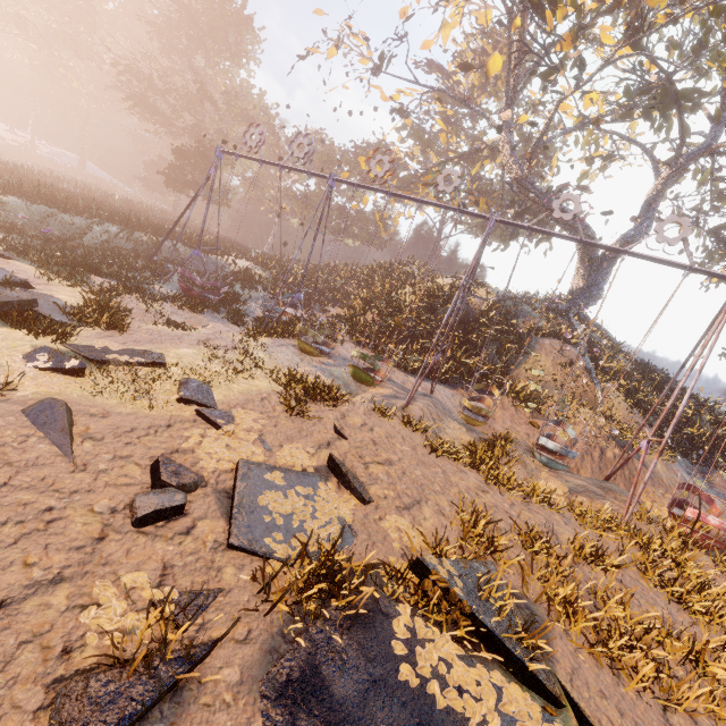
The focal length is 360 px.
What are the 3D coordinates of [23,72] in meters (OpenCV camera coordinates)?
(-59.34, -50.82, 63.41)

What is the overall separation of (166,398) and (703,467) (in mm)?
22109

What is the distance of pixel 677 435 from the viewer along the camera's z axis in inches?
643

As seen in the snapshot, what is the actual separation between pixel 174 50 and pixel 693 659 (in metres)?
62.8

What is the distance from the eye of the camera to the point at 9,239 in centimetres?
1406

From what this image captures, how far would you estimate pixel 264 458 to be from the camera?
6047 mm

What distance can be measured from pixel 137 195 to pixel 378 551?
82.3 m

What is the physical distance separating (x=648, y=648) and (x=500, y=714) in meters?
2.60

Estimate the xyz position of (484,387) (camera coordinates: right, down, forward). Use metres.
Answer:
(4.40, 0.88, 13.09)

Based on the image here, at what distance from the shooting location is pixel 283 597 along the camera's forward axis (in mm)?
3514

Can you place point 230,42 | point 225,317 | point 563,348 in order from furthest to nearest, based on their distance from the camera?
point 230,42
point 563,348
point 225,317

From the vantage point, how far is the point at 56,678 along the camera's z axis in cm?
266

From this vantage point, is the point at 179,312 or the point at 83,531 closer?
the point at 83,531

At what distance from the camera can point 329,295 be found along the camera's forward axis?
27.0 m

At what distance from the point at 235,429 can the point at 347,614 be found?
383 cm

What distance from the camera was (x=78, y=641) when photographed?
2908mm

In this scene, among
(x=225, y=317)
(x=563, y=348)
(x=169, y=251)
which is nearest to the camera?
(x=225, y=317)

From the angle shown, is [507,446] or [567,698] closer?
[567,698]

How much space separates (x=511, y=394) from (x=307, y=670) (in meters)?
14.2

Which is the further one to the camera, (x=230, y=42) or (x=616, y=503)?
(x=230, y=42)

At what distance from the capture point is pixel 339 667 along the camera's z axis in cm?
329

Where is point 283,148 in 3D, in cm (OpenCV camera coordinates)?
(-1183, -3179, 5369)

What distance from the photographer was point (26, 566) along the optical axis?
3.30 m
